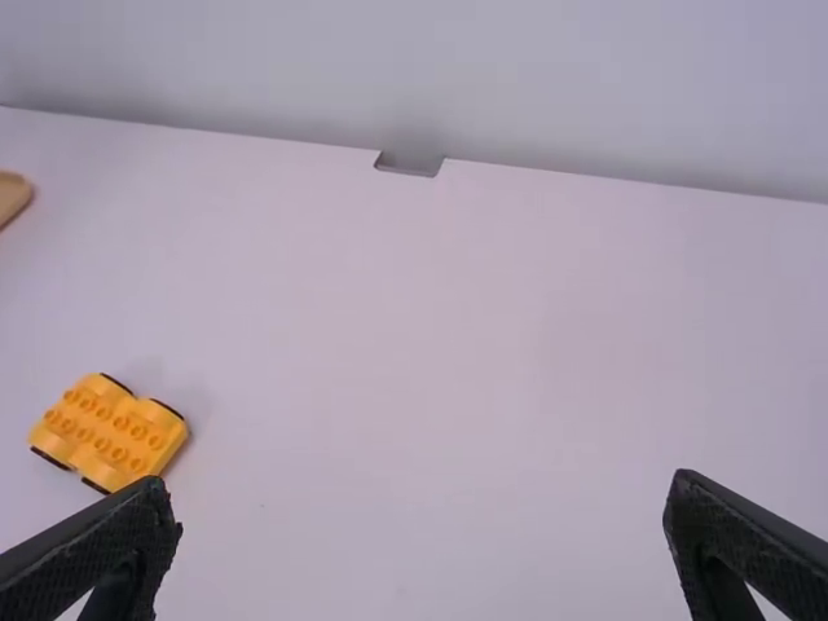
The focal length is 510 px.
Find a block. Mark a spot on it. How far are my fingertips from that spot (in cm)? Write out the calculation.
Where the fingertips would meet: at (419, 502), depth: about 9.5 cm
Block: at (113, 436), depth: about 31.5 cm
Forward = object depth - fingertip depth = 31.5 - 9.5 = 22.0 cm
Right of the fingertips: about -19.0 cm
Down from the fingertips: about 4.1 cm
Straight-line distance = sqrt(forward^2 + right^2 + down^2) = sqrt(22.0^2 + (-19.0)^2 + 4.1^2) = 29.4 cm
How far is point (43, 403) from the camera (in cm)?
36.1
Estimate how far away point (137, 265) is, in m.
0.44
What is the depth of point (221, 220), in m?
0.46
